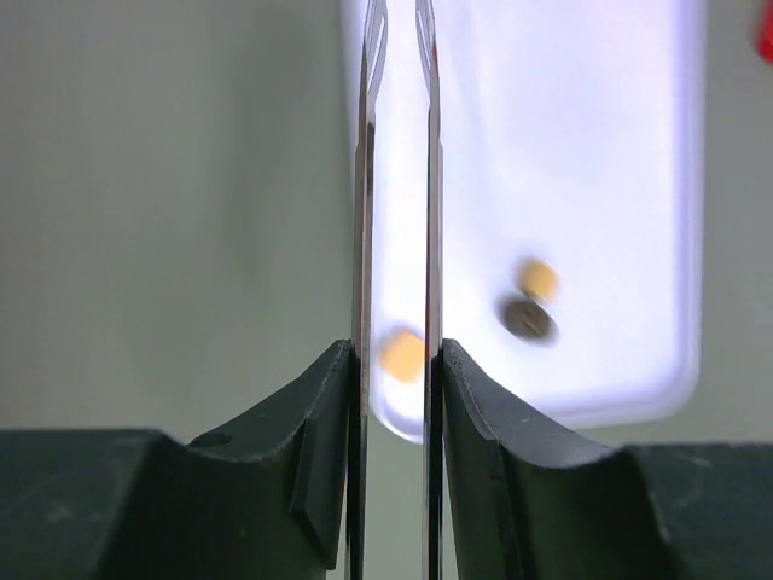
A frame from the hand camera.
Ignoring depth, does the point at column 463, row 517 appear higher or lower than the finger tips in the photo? lower
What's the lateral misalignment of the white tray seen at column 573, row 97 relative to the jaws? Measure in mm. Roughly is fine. right: 111 millimetres
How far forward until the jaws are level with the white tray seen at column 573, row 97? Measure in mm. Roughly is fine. 203 millimetres
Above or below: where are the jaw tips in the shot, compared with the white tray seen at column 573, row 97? below
